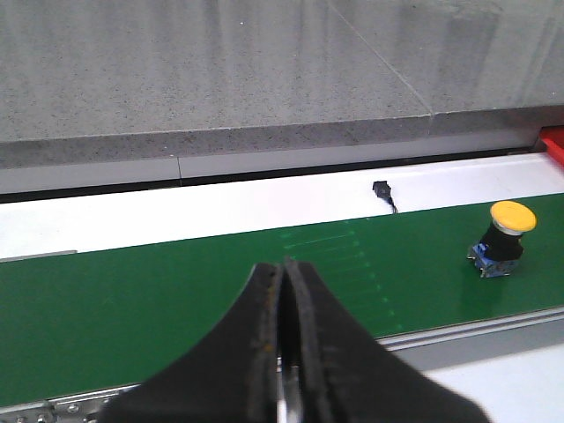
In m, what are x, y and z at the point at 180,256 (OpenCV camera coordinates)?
(-0.103, 0.064, 0.435)

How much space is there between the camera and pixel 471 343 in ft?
1.469

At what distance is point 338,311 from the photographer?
0.088 m

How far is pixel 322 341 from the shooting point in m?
0.076

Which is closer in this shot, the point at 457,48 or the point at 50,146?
the point at 50,146

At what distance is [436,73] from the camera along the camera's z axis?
0.751 metres

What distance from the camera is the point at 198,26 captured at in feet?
2.956

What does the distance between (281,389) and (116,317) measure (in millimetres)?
319

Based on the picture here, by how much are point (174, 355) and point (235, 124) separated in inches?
12.92

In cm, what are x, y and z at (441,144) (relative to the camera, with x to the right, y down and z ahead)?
(25.3, -7.5, 69.0)

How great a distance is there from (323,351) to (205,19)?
970mm

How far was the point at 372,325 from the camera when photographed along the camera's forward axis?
0.381 metres

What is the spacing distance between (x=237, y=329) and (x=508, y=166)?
2.400 feet

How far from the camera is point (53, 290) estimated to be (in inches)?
15.64

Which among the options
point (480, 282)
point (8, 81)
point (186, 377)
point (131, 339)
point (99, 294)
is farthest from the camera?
point (8, 81)

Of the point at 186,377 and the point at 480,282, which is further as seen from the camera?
the point at 480,282

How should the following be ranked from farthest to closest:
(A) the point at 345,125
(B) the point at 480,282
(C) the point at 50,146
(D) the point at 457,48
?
(D) the point at 457,48 → (A) the point at 345,125 → (C) the point at 50,146 → (B) the point at 480,282

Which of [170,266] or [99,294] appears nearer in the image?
[99,294]

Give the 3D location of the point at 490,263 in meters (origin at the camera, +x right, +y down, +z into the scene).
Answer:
(0.197, 0.068, 0.414)

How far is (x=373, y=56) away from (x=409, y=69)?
0.077 metres

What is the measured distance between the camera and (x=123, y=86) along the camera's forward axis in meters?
0.664

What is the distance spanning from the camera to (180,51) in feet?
2.578

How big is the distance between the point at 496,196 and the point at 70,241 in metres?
0.592
